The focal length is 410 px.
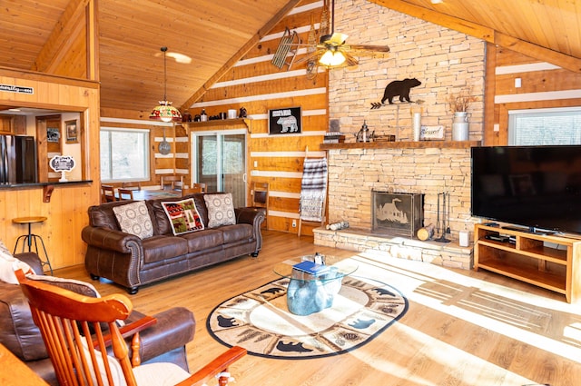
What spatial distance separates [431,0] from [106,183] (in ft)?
23.8

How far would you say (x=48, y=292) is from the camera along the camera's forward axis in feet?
4.49

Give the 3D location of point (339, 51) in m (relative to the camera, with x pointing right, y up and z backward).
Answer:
(0.51, 1.48, -4.26)

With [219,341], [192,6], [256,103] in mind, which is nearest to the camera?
[219,341]

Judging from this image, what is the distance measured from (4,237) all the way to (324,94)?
17.4 ft

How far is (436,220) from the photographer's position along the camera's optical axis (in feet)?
20.0

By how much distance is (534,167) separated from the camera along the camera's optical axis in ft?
15.1

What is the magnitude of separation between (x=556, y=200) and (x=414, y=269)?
1857mm

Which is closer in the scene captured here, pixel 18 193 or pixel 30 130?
pixel 18 193

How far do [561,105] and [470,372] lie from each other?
3.82 metres

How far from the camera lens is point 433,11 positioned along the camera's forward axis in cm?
592

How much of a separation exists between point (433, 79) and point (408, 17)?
1.06 meters

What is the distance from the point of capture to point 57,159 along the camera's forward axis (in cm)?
552

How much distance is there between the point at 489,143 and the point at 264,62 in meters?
4.64

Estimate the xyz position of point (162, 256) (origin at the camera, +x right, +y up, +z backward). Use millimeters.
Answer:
(-1485, -734, -4723)

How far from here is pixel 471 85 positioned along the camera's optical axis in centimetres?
569

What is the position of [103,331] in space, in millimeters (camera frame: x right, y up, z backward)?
(-975, -722, -2137)

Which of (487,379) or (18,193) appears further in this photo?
(18,193)

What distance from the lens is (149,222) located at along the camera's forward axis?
5156mm

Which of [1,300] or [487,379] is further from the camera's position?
[487,379]

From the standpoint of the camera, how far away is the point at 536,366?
294cm

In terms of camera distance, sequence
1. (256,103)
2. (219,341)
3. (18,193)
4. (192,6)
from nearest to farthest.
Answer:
(219,341)
(18,193)
(192,6)
(256,103)

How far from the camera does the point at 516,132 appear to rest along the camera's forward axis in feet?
17.8
